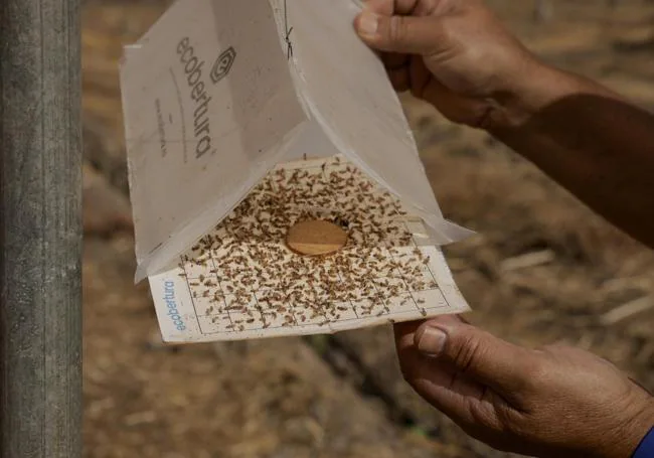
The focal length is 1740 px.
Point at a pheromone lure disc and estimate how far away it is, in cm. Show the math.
Location: (316, 238)
Edges: (286, 238), (346, 238)
Apparent size = 346 - 286 = 60 px
Actual size: about 3.9 cm
Distance = focal length * actual size / apparent size = 1740 * 3.9 / 60 = 113.1 cm
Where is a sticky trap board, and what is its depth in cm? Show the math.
Location: (298, 283)
Edges: (153, 289), (437, 247)
Apparent size = sqrt((437 - 153)^2 + (289 - 247)^2) = 287 px
Actual size: about 17.8 cm
Distance = focal length * actual size / apparent size = 1740 * 17.8 / 287 = 107.9 cm
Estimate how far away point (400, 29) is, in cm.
133.4
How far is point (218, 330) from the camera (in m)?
1.028
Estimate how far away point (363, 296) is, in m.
1.062
